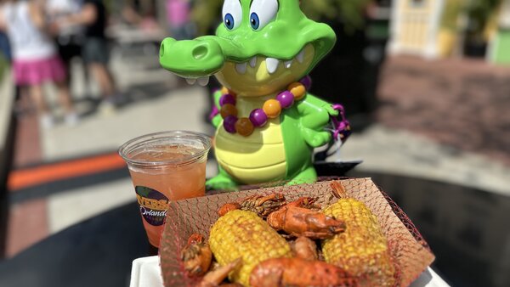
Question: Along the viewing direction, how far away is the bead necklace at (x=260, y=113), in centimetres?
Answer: About 63.4 cm

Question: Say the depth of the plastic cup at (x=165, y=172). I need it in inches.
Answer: About 23.1 in

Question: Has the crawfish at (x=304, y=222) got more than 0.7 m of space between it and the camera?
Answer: No

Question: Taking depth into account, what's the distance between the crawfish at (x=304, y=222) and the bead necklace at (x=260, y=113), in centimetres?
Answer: About 15.7 cm

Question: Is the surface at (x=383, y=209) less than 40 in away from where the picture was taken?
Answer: Yes

